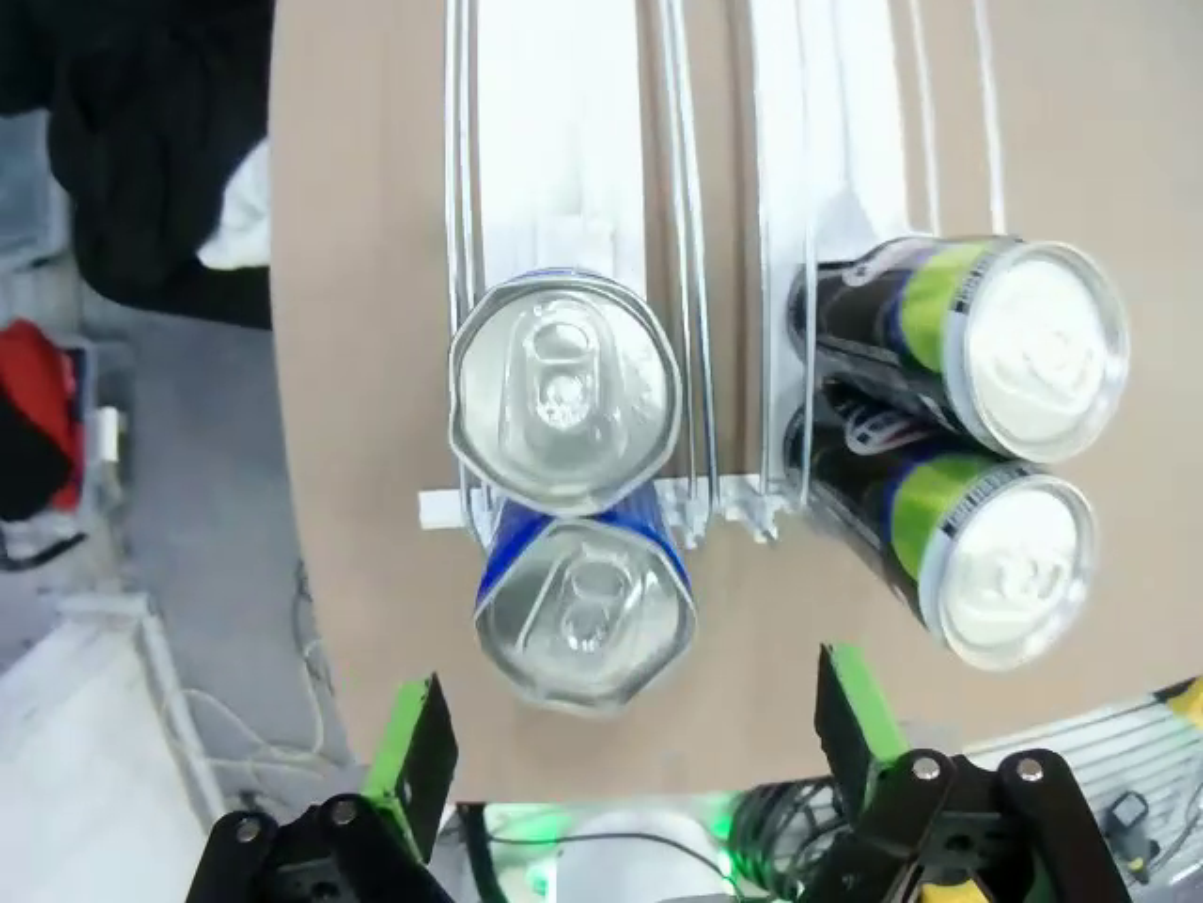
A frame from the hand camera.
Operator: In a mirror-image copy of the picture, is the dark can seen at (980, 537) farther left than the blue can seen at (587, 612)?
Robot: Yes
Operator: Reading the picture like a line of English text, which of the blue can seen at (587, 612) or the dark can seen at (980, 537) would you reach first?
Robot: The blue can
